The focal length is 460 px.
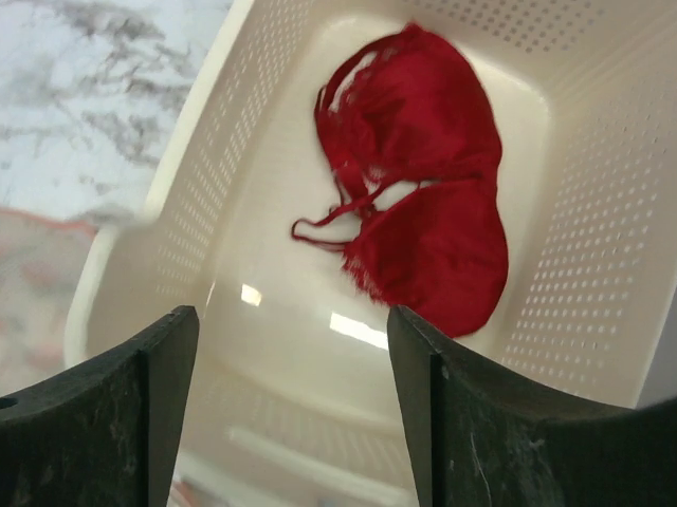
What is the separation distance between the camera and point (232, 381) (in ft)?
1.104

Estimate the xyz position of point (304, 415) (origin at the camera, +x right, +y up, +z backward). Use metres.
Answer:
(-0.026, -0.118, -0.332)

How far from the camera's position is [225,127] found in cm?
28.5

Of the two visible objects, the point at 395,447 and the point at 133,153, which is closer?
the point at 395,447

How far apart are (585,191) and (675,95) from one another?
0.266 feet

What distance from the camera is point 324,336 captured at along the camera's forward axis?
14.83 inches

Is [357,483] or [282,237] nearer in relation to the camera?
[357,483]

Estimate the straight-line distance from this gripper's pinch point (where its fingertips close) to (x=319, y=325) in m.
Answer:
0.233

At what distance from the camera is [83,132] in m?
0.383

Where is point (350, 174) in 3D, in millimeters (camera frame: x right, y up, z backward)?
(9, 66, -384)

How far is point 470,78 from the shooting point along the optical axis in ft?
1.289

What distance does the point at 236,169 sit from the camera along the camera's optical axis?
0.359m

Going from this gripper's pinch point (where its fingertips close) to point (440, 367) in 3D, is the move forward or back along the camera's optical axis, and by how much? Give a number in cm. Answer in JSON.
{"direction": "back", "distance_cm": 5.5}

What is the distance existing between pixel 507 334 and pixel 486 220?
9.3 cm

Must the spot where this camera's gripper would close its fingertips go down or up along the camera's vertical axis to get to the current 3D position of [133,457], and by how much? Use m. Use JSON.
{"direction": "down", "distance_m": 0.023}

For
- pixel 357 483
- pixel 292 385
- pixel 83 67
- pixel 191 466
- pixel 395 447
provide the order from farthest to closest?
pixel 83 67 → pixel 292 385 → pixel 395 447 → pixel 357 483 → pixel 191 466

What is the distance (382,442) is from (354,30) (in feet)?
1.143

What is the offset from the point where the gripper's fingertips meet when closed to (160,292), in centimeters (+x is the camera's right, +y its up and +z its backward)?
(-8.4, -0.2, -10.1)

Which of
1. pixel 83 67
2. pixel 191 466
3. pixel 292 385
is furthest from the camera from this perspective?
pixel 83 67

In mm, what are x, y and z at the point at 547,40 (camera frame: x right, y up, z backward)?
(168, 172, -379)

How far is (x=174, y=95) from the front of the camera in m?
0.396

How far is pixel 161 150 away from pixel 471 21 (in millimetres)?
286

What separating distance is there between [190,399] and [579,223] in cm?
29.0

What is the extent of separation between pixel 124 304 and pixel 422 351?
156mm

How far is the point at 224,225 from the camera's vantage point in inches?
14.83

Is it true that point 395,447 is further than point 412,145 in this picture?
No

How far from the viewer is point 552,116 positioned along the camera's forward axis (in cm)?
41.9
